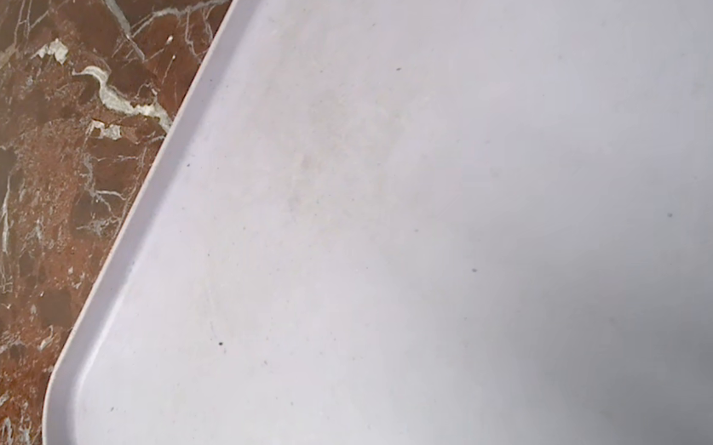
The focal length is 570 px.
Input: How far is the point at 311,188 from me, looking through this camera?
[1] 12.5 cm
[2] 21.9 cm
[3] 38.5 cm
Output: 2
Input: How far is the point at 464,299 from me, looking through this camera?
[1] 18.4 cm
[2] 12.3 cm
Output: 1
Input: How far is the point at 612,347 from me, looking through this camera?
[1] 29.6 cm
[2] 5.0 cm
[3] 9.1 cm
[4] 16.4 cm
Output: 4
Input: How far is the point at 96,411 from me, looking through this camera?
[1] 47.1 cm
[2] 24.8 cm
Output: 2
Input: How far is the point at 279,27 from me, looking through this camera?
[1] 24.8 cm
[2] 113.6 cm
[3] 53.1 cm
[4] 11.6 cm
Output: 1
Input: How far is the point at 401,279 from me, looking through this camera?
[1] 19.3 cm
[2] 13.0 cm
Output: 1
